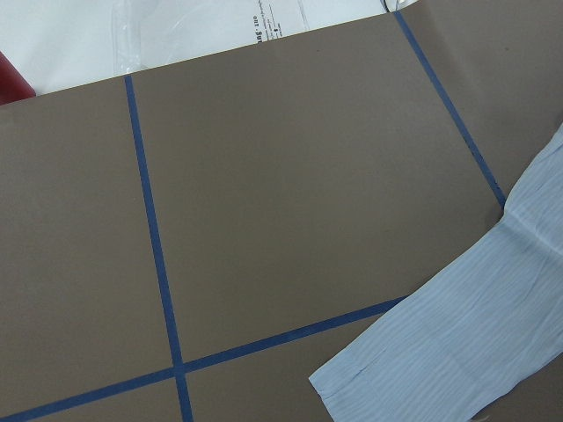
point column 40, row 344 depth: 43.2 centimeters.
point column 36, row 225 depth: 48.5 centimeters.
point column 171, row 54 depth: 70.3 centimeters.
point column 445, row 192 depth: 49.0 centimeters.
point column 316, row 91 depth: 55.2 centimeters.
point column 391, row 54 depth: 57.5 centimeters.
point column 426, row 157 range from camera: 50.9 centimeters.
